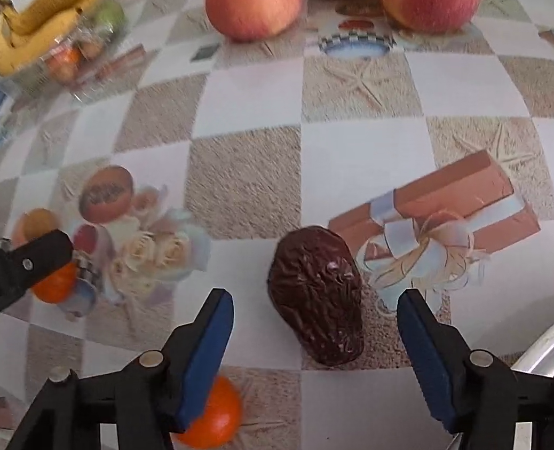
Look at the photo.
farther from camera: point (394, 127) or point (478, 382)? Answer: Point (394, 127), by depth.
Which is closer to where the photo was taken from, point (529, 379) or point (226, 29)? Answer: Point (529, 379) is closest.
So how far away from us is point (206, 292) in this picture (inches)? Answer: Estimated at 6.3 inches.
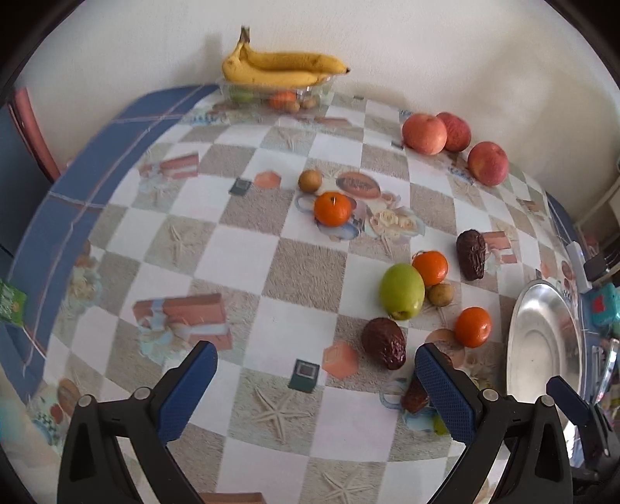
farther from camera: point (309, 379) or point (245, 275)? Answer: Point (245, 275), by depth.
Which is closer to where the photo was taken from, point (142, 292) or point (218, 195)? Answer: Point (142, 292) is closest.
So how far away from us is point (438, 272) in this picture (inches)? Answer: Estimated at 7.8 inches.
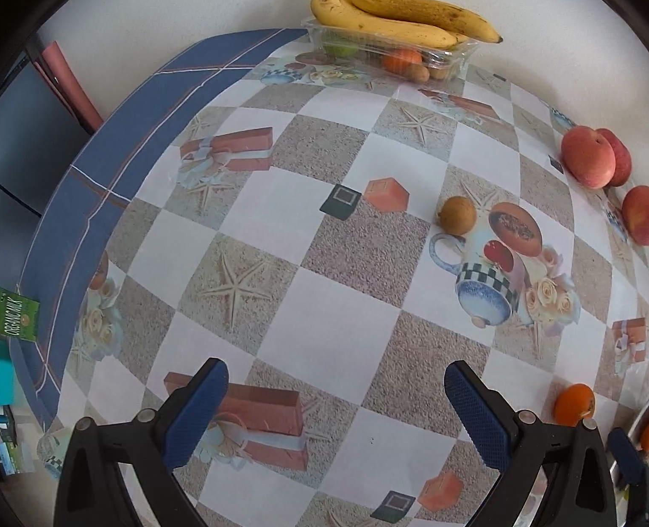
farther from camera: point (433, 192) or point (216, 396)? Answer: Point (433, 192), by depth.
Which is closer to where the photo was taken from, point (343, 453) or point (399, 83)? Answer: Point (343, 453) is closest.
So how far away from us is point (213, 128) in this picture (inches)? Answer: Estimated at 8.5 inches.
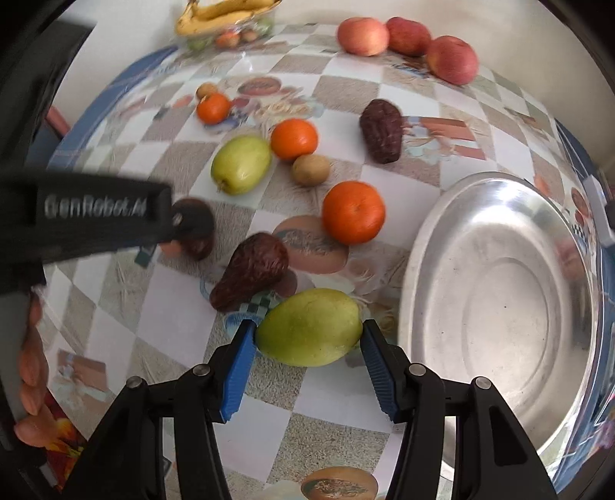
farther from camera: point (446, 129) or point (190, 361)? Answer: Point (446, 129), by depth.
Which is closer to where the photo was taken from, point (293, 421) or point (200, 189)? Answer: Point (293, 421) is closest.
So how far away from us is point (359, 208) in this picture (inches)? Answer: Estimated at 5.1 inches.
